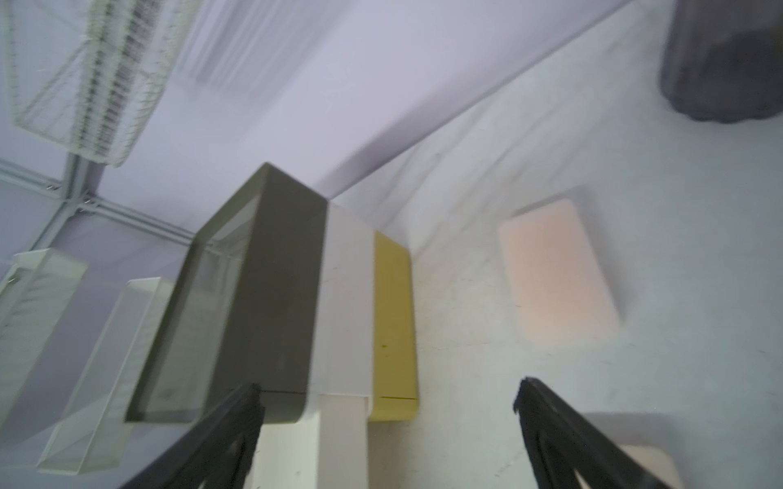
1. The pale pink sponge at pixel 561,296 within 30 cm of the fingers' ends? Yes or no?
yes
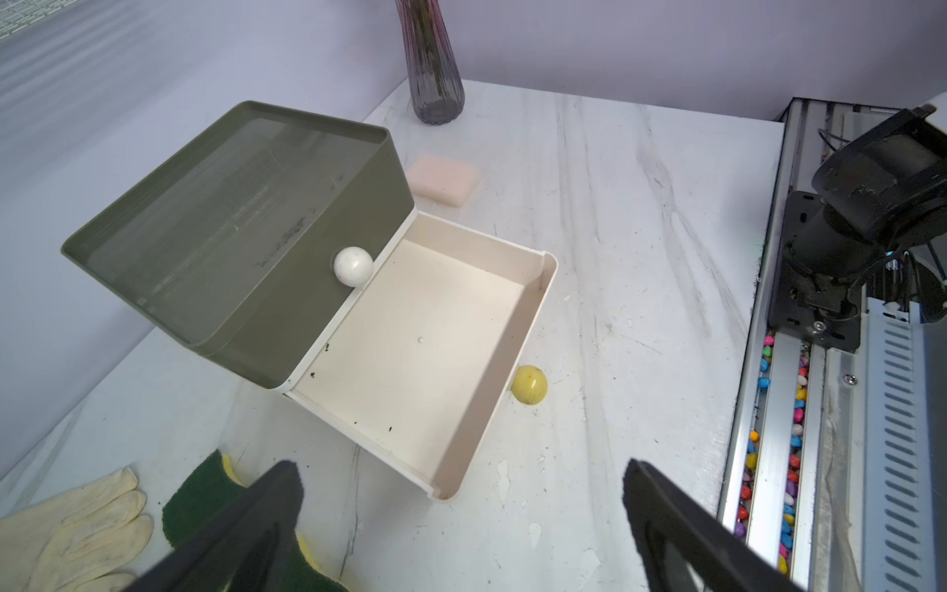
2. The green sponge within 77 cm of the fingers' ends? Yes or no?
yes
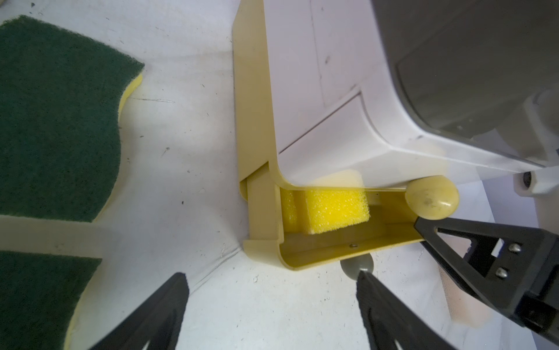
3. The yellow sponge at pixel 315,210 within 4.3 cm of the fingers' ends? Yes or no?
no
